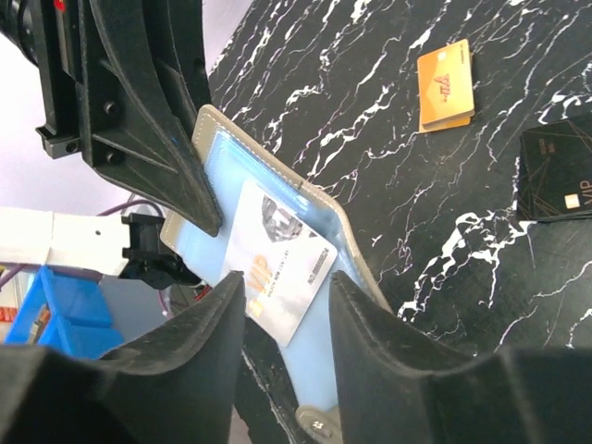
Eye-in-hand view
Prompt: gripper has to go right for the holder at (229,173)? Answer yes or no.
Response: No.

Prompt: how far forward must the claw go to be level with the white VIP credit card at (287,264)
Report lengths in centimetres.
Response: 2.5 centimetres.

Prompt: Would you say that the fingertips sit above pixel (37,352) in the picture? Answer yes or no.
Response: Yes.

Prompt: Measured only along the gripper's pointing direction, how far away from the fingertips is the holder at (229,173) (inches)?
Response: 2.3 inches.

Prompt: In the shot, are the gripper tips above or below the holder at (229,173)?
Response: Below.

